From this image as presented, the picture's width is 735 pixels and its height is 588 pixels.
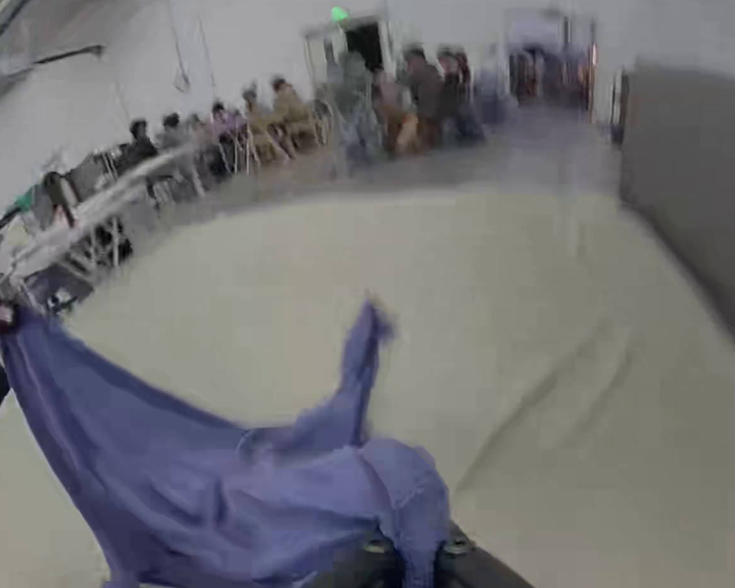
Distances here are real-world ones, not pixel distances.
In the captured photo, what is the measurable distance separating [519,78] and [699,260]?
7215 mm

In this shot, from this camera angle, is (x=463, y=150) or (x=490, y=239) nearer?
(x=490, y=239)

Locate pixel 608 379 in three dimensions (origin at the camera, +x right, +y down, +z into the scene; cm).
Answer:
(37.8, 12.2, 47.0)

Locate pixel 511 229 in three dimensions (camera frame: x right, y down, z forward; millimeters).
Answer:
(386, -189, 936)

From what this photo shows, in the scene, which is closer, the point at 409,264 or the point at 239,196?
the point at 409,264

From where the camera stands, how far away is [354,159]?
146.42 inches

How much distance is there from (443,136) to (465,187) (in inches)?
65.78

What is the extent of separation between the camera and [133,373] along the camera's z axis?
28.01 inches

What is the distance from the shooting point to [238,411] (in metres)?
0.561

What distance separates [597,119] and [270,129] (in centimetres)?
578.2

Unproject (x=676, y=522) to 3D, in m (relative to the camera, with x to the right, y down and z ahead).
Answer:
(0.376, 0.261, 0.264)

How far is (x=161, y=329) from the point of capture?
838 mm

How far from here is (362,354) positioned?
0.604m

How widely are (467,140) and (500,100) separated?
157.2 cm

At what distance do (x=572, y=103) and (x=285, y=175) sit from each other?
5.929 meters

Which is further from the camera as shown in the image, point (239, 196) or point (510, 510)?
point (239, 196)

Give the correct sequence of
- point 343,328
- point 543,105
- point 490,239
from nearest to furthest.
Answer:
point 343,328 → point 490,239 → point 543,105

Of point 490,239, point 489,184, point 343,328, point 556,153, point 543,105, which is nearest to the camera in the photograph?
point 343,328

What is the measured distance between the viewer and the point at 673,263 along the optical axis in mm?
703

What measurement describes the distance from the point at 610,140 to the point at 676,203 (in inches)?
211.63

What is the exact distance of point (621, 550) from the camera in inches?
10.43

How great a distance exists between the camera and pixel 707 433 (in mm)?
342

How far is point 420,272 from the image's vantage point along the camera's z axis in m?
0.813
